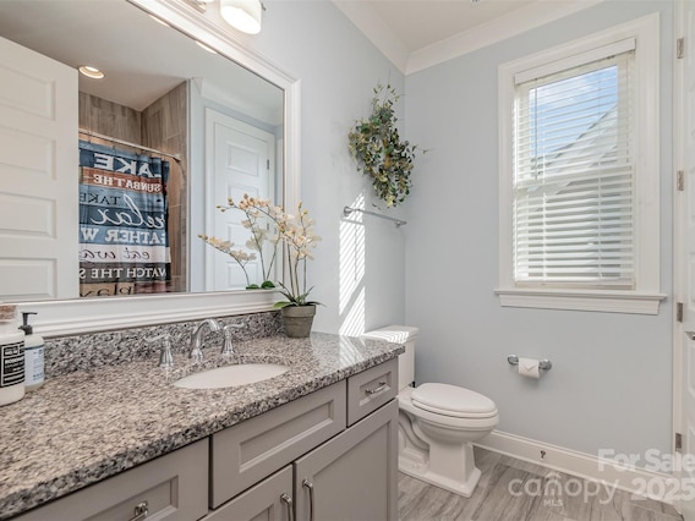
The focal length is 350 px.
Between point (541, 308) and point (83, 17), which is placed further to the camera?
point (541, 308)

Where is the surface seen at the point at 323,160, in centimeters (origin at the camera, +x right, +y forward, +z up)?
(-13, 186, 52)

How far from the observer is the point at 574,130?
209cm

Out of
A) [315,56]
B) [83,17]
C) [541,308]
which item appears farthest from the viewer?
[541,308]

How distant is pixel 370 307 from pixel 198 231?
1.23 m

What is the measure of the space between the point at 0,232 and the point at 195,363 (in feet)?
1.91

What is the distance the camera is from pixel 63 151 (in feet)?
3.05

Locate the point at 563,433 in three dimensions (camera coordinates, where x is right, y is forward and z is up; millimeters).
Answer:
(1214, 2059, -978)

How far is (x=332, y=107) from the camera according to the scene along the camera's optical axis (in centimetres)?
193

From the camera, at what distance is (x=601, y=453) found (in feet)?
6.44

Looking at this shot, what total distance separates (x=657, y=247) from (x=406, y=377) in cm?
147

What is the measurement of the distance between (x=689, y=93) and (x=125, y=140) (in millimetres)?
2287

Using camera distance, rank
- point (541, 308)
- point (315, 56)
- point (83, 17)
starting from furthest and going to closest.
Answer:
point (541, 308) → point (315, 56) → point (83, 17)

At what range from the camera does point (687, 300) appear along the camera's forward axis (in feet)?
5.47

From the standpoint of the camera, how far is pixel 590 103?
204 cm

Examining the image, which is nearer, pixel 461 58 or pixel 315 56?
pixel 315 56

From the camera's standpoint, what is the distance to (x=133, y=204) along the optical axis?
1.09 metres

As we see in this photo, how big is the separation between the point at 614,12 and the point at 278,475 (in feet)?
8.73

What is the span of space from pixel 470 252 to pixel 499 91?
1.02m

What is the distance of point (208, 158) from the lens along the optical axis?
4.30ft

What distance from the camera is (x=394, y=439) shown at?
4.27 feet

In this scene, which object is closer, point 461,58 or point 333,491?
point 333,491

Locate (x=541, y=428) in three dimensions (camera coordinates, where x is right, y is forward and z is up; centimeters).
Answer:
(112, 212, -98)
